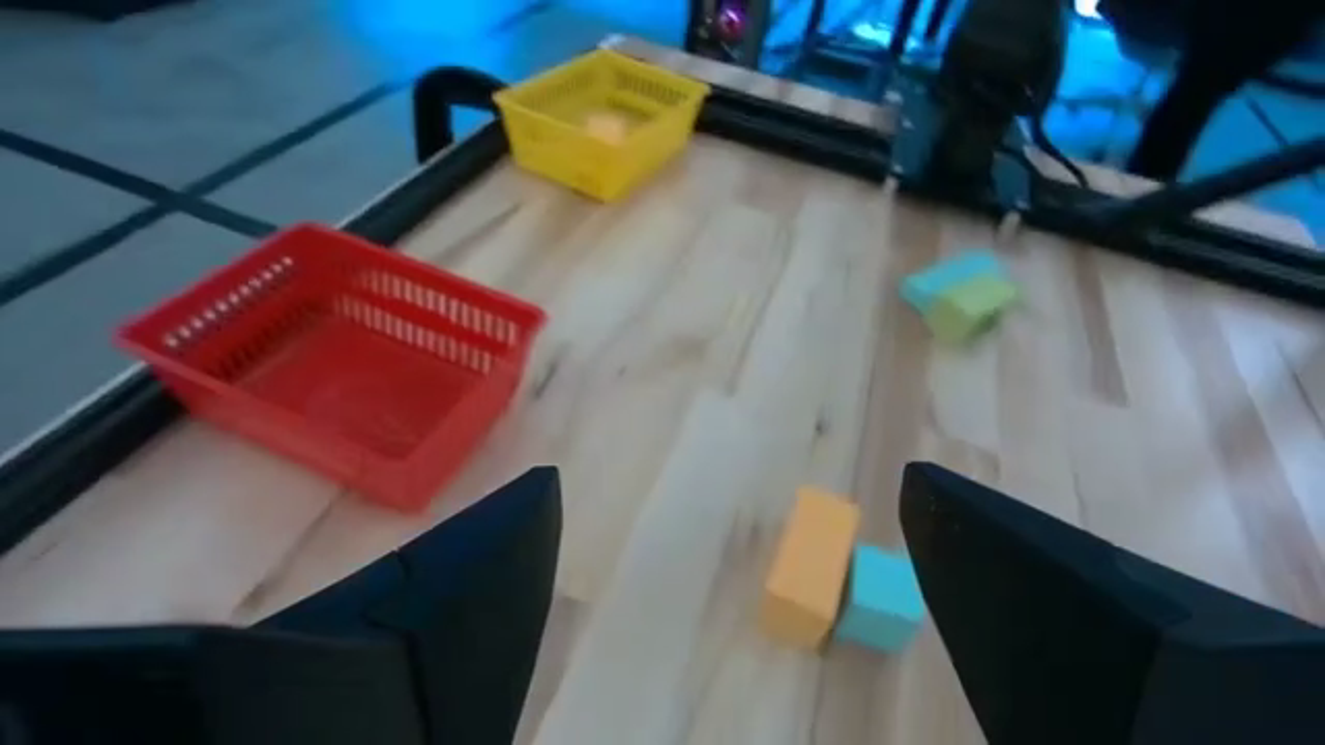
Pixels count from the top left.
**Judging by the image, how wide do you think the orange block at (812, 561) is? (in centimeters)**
Around 2.9cm

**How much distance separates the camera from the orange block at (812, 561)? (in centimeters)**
Around 28.5cm

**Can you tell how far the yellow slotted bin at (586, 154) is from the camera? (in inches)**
Around 19.5in

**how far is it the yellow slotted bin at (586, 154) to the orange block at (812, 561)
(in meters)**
Around 0.345m

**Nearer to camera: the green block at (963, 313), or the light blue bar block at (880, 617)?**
The light blue bar block

